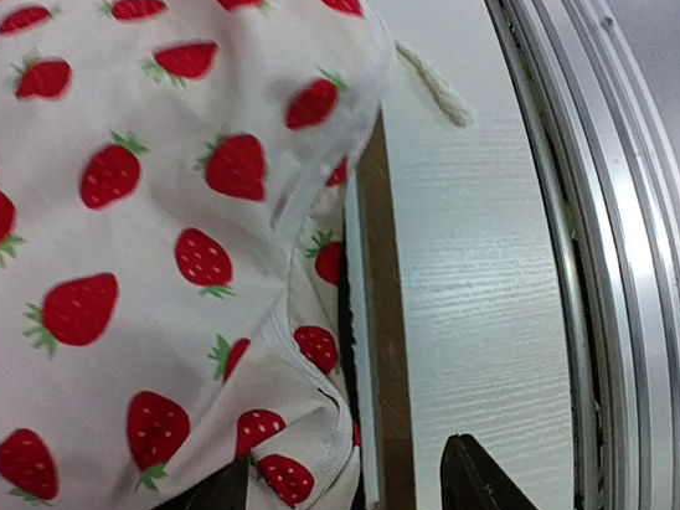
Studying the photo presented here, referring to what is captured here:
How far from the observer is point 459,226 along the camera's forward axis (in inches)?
9.64

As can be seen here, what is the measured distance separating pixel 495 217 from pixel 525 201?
0.024m

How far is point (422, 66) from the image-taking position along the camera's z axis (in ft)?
0.891

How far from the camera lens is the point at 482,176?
0.826 feet

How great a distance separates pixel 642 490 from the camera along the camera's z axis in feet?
0.626

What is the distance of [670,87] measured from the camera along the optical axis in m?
0.252

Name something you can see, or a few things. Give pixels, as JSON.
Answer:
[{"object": "plywood rail", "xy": [386, 323]}, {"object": "white cord", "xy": [433, 86]}]

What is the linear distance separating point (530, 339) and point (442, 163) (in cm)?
12.0

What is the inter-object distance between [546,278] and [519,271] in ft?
0.062

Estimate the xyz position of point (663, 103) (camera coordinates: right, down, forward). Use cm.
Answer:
(25.2, -11.6, 24.8)

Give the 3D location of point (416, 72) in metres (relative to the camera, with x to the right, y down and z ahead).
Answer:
(0.053, -0.126, 0.271)

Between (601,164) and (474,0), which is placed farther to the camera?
(474,0)

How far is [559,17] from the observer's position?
0.880 feet

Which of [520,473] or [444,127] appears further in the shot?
[444,127]

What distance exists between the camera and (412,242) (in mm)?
244

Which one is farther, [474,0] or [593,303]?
[474,0]

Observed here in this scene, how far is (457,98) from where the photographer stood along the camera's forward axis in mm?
265

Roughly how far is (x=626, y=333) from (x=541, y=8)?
0.831 ft
